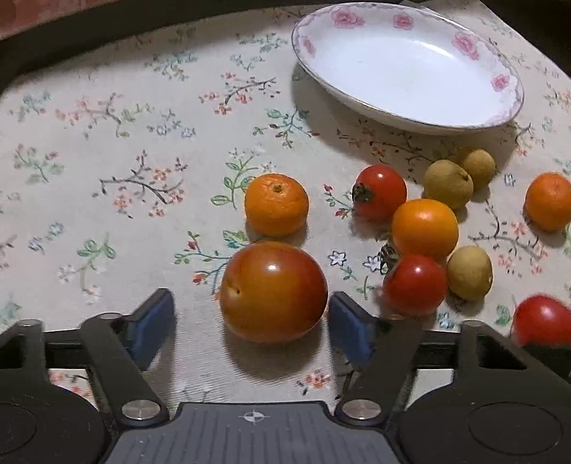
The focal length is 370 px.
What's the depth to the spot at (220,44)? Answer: About 296 mm
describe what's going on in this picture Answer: a bunch of small round tomatoes in red, orange and olive tones sit on a pale floral cloth, with a larger orange-red one in the middle. a white plate with a flowery rim is at the top right. dark ridged gripper jaws reach in from the bottom.
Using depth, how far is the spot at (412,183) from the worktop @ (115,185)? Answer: About 175 mm
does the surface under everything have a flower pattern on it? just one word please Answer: yes
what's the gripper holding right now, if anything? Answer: it doesn't look like it's holding anything, its jaws are open.
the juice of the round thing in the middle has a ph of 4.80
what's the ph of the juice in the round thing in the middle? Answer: ph 4.80
